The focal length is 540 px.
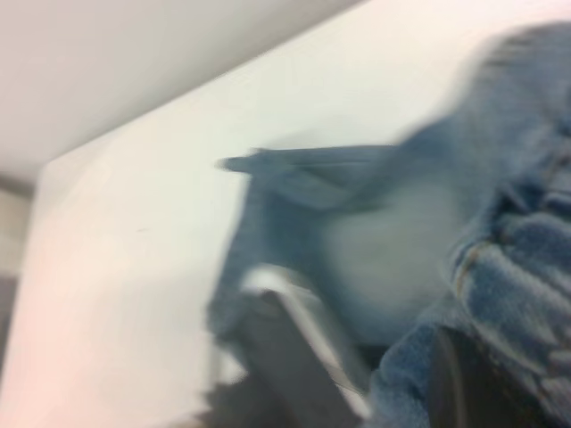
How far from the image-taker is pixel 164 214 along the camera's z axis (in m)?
0.620

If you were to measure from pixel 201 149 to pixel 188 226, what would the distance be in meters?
0.091

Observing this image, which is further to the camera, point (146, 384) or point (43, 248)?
point (43, 248)

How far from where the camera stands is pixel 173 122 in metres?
0.671

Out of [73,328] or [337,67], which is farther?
[73,328]

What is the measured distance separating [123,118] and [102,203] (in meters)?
0.150

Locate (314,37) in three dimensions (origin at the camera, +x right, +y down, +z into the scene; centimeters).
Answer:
(3.2, -17.5, 52.5)

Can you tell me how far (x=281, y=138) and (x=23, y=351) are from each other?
0.525 m

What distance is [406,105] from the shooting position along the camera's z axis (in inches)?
16.54

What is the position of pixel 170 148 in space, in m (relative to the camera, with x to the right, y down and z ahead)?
(-0.133, -0.085, 0.655)

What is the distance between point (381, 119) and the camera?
43.4 centimetres

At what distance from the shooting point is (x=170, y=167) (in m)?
0.641

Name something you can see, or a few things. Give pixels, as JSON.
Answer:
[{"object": "waistband", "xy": [526, 259]}]

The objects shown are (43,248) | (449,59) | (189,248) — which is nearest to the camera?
(449,59)

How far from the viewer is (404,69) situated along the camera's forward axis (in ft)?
1.419

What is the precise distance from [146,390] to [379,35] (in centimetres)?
40.4

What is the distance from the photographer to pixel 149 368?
55.6 centimetres

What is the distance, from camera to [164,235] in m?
0.606
